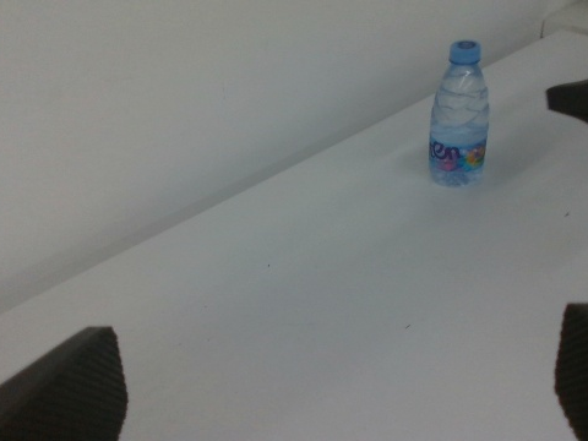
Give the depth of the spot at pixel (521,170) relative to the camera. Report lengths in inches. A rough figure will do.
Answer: ~26 inches.
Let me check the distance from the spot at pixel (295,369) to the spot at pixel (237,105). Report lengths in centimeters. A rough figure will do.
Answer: ~35 centimeters.
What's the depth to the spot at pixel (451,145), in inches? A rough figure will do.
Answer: ~24 inches.
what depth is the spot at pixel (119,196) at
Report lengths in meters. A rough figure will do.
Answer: ~0.67 meters.
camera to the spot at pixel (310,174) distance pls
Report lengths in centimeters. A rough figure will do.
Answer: ~72 centimeters.
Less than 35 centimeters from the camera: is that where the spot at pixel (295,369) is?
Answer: No.
